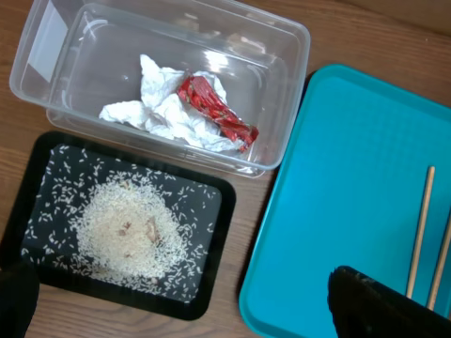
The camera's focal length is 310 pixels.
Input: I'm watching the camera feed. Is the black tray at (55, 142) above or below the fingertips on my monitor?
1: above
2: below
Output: 1
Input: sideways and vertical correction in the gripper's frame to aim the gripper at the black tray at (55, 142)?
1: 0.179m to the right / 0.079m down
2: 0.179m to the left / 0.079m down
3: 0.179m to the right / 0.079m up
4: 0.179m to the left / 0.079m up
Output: 2
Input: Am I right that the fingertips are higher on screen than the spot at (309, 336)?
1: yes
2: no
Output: 1
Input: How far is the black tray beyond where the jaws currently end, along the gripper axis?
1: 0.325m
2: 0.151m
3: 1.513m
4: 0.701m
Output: 1
